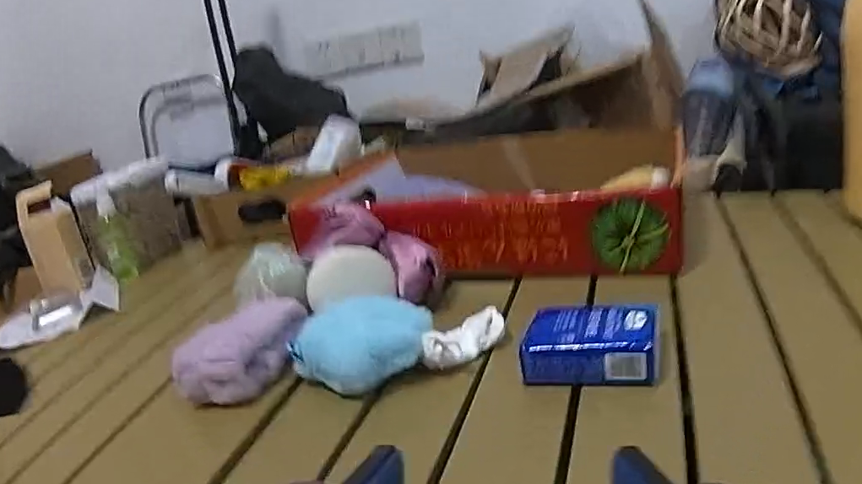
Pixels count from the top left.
Prompt: Estimate the distance from the camera to the small white sock.
Response: 0.385 metres

Prompt: Check the length of the blue rectangular packet.
Response: 0.076 metres

Prompt: Of the red shallow cardboard box and the blue rectangular packet, which is a longer way from the camera?
Response: The red shallow cardboard box

Prompt: Estimate the camera's range to the slatted tan wooden table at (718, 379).
Response: 0.328 metres

Prompt: Please estimate how far the slatted tan wooden table lies from the small white sock at (464, 338).
Response: 0.153 metres

Prompt: I want to know how far the pink crumpled cloth is from the camera.
Response: 0.441 metres

